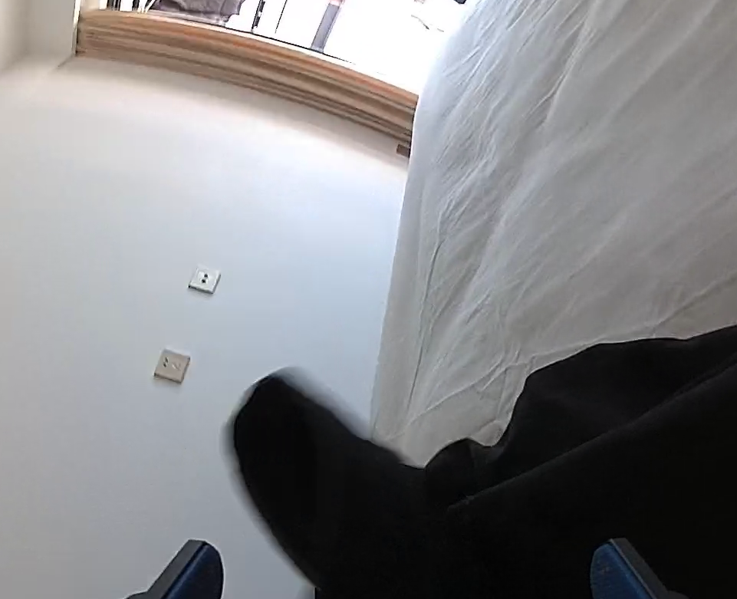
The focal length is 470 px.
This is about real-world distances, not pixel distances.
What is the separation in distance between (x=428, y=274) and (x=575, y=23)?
1.103 feet

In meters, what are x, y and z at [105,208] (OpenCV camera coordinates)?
(-0.903, -0.360, 1.444)

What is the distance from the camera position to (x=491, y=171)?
0.468 meters

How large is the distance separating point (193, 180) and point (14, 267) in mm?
707

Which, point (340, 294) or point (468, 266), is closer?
point (468, 266)

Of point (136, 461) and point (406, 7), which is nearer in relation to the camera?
point (136, 461)

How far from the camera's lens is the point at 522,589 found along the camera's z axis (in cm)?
14.6

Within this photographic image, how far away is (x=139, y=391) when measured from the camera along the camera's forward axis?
114.9cm

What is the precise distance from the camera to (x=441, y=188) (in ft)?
2.009

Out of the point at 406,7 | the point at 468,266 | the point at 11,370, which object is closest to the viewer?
the point at 468,266

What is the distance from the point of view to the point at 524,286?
319 millimetres

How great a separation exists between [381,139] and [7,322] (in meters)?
1.735

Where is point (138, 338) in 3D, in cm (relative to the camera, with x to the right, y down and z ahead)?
(-65.4, 8.2, 123.2)

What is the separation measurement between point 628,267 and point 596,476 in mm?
137

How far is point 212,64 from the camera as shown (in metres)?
2.007

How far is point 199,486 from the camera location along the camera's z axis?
106.5 cm

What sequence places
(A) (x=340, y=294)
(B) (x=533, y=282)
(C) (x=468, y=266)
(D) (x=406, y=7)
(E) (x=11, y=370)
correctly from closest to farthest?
(B) (x=533, y=282) → (C) (x=468, y=266) → (E) (x=11, y=370) → (A) (x=340, y=294) → (D) (x=406, y=7)

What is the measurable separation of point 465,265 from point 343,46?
2.360 m

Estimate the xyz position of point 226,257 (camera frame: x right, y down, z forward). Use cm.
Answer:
(-45.7, -14.9, 148.7)

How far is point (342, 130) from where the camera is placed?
2117 mm

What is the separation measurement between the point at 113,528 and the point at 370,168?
1.669 meters

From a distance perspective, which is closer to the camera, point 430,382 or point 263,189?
point 430,382

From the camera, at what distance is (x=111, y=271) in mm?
1321
